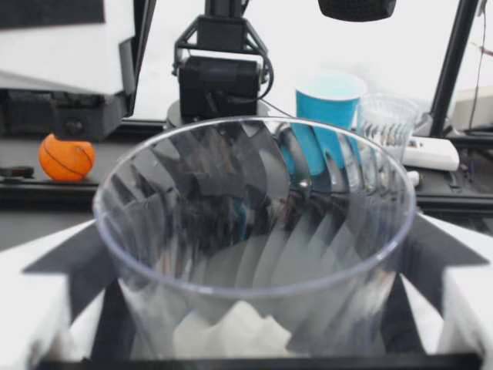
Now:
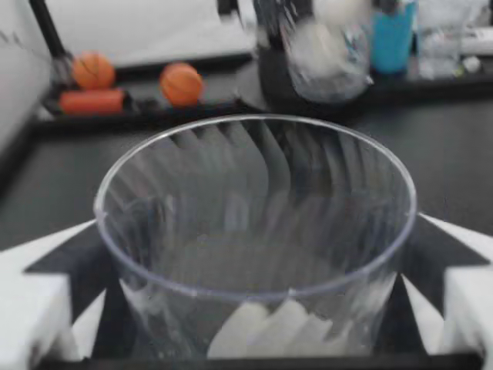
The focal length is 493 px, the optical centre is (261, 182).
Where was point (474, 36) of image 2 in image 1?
[415, 146]
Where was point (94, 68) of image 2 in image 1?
out of view
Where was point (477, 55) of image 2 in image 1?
[418, 168]
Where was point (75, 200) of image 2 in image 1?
out of view
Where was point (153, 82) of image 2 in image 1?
[33, 142]
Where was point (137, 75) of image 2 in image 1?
[14, 131]
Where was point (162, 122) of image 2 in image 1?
[31, 201]
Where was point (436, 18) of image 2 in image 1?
[379, 120]
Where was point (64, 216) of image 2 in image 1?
out of view
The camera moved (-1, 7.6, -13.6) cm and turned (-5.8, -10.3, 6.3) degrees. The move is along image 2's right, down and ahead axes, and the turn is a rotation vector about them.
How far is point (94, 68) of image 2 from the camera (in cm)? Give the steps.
In image 1: out of view, so can't triangulate
Estimated depth ≈ 81.3 cm
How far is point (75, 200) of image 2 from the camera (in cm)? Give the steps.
In image 1: out of view, so can't triangulate
Estimated depth ≈ 60.3 cm
